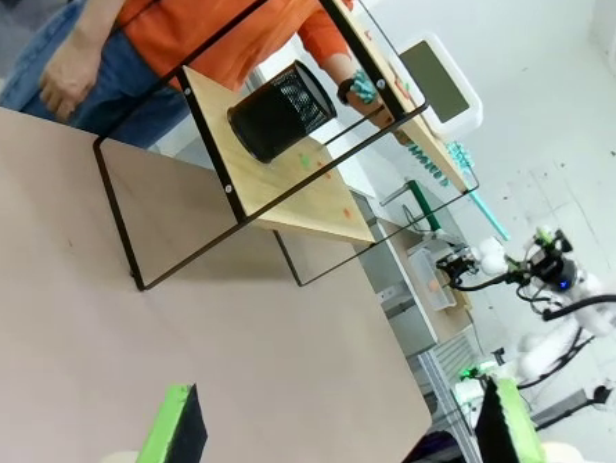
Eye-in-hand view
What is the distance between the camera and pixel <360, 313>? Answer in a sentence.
From where the picture was taken, pixel <360, 313> is about 3.6 ft away.
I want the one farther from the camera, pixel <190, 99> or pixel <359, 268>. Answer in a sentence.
Between pixel <190, 99> and pixel <359, 268>, the object deeper in the scene is pixel <359, 268>.
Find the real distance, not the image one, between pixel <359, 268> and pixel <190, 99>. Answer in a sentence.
Measured in 3D, the distance from pixel <359, 268> to pixel <190, 99> is 2.6 ft.
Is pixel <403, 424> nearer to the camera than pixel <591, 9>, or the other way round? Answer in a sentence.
Looking at pixel <591, 9> and pixel <403, 424>, the camera sits closer to pixel <403, 424>.
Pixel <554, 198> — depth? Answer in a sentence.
The distance from the camera to pixel <554, 198> is 10.9 ft.
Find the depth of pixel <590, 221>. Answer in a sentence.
The scene depth at pixel <590, 221> is 10.4 ft.
